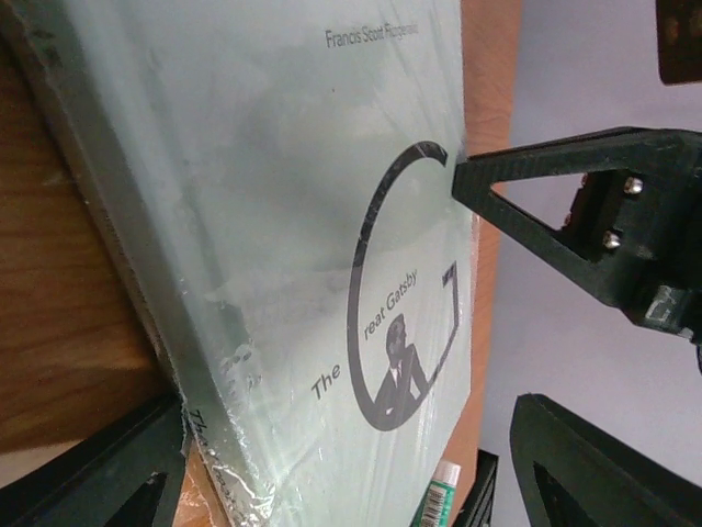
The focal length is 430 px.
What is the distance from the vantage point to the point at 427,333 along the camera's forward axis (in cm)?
17.7

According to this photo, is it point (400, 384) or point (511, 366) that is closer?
point (400, 384)

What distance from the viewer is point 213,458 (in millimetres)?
92

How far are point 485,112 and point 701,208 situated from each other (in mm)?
150

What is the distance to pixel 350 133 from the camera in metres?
0.113

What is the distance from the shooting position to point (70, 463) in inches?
2.52

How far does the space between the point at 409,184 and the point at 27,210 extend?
109 millimetres

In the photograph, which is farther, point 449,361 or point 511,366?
point 511,366

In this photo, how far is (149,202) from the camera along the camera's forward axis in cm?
6.8

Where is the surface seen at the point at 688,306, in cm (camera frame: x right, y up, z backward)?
(11.8, -1.4, -14.6)

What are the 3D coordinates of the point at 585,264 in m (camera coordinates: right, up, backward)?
(0.092, 0.001, -0.164)

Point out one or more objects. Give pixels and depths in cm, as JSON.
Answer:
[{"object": "glue stick", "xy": [441, 492], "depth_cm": 24.8}, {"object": "book", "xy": [274, 220], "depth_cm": 9.1}]

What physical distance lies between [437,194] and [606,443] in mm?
116

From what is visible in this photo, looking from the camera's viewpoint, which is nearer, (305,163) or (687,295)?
(305,163)

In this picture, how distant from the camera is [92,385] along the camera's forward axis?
3.17 inches

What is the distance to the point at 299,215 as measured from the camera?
0.098 metres

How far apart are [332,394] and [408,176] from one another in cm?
7.6

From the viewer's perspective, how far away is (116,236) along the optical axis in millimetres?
72
